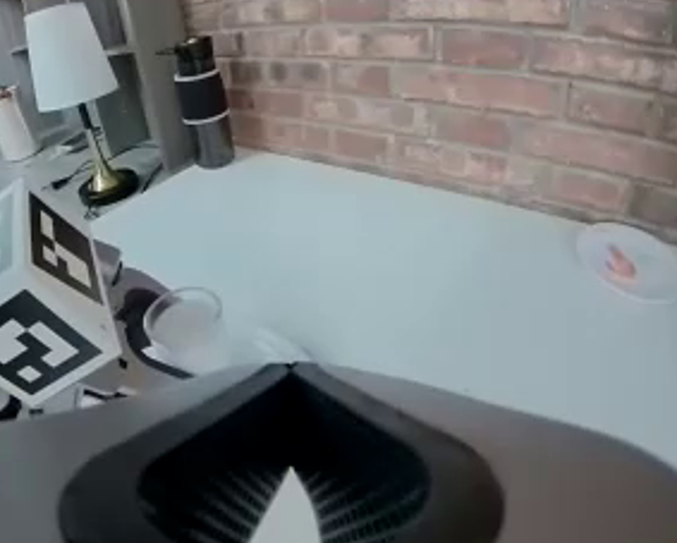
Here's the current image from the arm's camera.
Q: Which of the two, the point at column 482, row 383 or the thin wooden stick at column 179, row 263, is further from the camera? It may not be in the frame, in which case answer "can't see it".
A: can't see it
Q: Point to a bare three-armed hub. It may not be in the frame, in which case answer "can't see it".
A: can't see it
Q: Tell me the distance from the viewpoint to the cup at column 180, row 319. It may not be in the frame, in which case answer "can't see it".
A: Approx. 0.250 m
